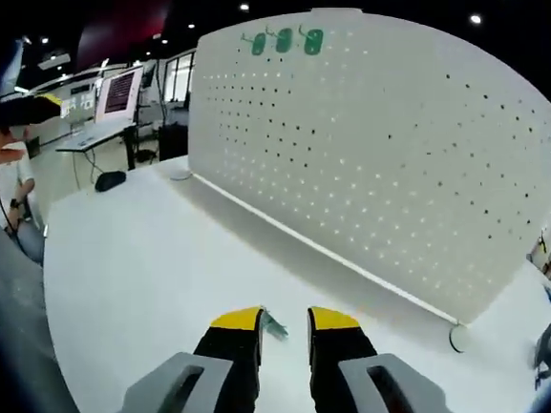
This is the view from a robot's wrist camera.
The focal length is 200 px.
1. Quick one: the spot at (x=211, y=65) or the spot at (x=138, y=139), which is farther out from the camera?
the spot at (x=138, y=139)
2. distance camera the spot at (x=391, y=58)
160 millimetres
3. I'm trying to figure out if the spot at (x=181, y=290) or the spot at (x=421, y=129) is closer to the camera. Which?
the spot at (x=421, y=129)
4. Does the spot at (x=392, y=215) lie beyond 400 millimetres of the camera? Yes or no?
no
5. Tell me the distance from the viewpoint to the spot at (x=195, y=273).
247 millimetres
